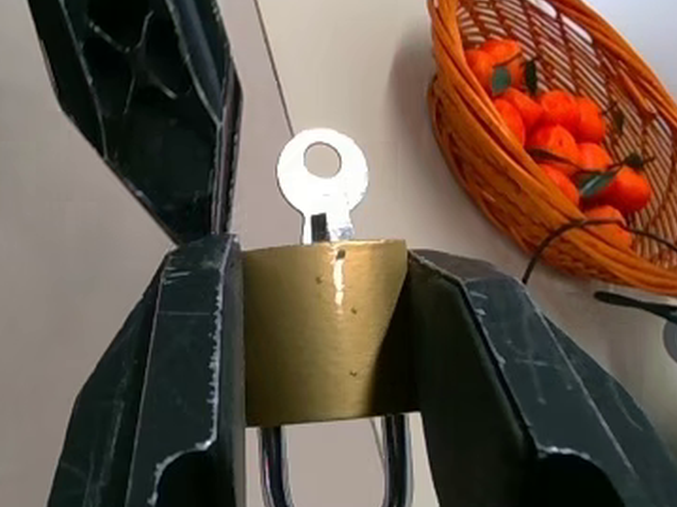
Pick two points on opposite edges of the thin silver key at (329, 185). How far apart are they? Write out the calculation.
Real size ≈ 1.3 cm
Endpoints: (278, 185), (366, 185)
Size in pixels = 366 − 278 = 88 px
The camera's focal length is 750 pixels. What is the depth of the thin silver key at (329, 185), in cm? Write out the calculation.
Depth = focal length × real size ÷ size in pixels = 750 × 1.3 ÷ 88 = 11.1 cm
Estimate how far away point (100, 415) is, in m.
0.07
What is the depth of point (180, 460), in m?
0.06
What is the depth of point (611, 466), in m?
0.06
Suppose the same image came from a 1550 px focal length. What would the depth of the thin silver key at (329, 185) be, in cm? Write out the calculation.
Depth = focal length × real size ÷ size in pixels = 1550 × 1.3 ÷ 88 = 22.9 cm
